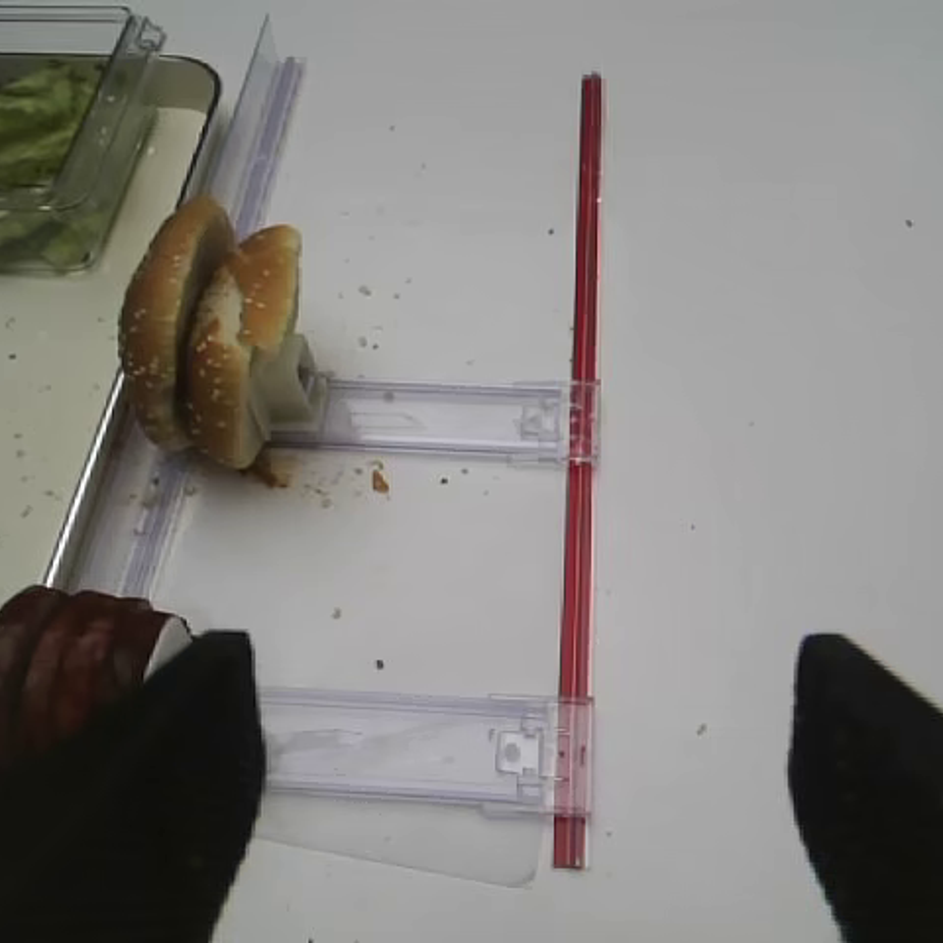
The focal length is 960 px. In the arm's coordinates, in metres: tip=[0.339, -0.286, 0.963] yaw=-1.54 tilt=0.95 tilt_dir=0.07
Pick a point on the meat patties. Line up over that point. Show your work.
Meat patties: at (63, 676)
Spot straight below the gripper: (557, 920)
Gap right in the image ≈ -0.137 m
Gap up in the image ≈ 0.054 m
Image right, in the arm's axes = (cos(yaw), sin(yaw)) = (cos(-1.54), sin(-1.54)) = (0.031, -1.000)
Image up, in the arm's axes = (-sin(yaw), cos(yaw)) = (1.000, 0.031)
Move = gap right · image right + gap up · image up = -0.137 · (0.031, -1.000) + 0.054 · (1.000, 0.031) = (0.050, 0.139) m
New position = tip + move = (0.339, -0.286) + (0.050, 0.139) = (0.389, -0.147) m
Distance to move = √(0.050² + 0.139²) = 0.148 m
Lined up to begin with (within 0.02 m)? 0.148 ≥ 0.02, so no
